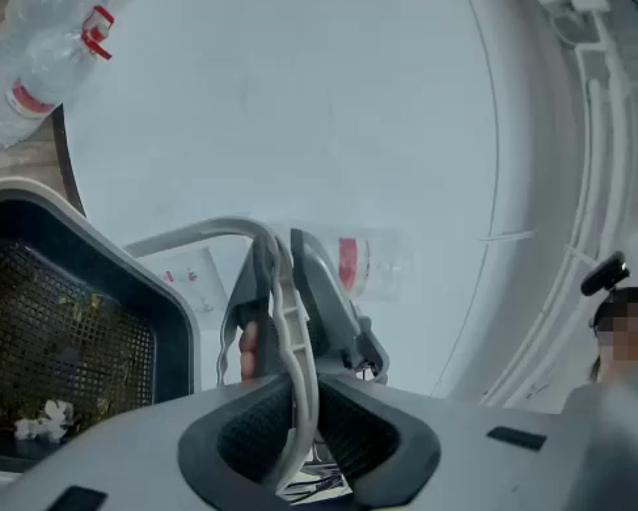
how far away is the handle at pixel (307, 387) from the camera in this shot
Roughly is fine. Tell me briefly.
Along the camera's viewing axis, the handle at pixel (307, 387) is 9 centimeters out.
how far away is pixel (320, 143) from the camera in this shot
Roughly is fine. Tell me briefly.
Along the camera's viewing axis, pixel (320, 143) is 64 centimeters out.
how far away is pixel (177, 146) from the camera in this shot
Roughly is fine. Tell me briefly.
Along the camera's viewing axis, pixel (177, 146) is 55 centimeters out.
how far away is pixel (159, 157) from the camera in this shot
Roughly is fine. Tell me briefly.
Along the camera's viewing axis, pixel (159, 157) is 54 centimeters out.
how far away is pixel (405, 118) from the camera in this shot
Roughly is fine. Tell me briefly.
Along the camera's viewing axis, pixel (405, 118) is 66 centimeters out.
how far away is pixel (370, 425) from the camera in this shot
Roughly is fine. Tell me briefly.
Along the camera's viewing axis, pixel (370, 425) is 6 centimeters out.
